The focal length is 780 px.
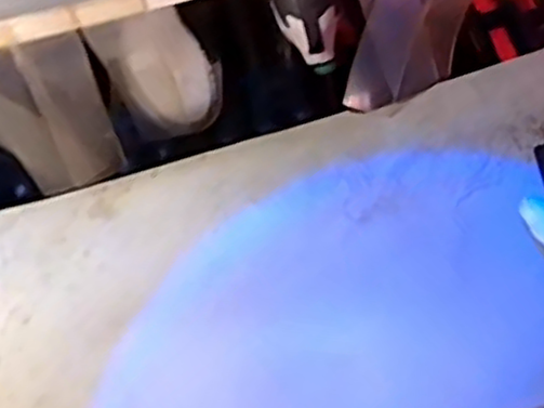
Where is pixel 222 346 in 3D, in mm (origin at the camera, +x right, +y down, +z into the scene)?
(-37, 112, 647)

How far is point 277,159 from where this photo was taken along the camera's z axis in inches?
27.56

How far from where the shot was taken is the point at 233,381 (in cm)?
63.4

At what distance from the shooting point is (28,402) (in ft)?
2.19

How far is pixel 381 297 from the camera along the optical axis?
0.65 m

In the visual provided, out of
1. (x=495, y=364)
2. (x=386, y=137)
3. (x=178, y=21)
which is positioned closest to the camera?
(x=495, y=364)

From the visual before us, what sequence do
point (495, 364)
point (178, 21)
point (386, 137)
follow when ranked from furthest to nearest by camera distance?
point (178, 21)
point (386, 137)
point (495, 364)

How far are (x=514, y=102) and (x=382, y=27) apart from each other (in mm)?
155

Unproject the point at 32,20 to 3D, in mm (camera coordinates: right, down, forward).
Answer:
(-165, -129, 558)

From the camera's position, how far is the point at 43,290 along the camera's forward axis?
70.0 centimetres

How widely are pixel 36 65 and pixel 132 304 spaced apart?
0.709 ft

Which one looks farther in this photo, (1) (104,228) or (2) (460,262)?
(1) (104,228)

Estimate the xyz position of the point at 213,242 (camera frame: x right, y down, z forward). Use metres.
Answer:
(-0.048, 0.032, 0.686)

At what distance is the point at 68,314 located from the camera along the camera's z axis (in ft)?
2.27

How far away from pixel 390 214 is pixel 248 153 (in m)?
0.14

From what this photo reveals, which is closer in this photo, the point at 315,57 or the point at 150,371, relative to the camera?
the point at 150,371

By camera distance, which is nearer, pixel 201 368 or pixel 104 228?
pixel 201 368

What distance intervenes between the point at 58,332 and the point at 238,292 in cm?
15.1

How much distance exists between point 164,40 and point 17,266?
0.798ft

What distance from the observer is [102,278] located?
69.8cm

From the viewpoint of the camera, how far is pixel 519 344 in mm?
609

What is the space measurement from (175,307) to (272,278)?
0.08 meters

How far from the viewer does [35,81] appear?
609 millimetres
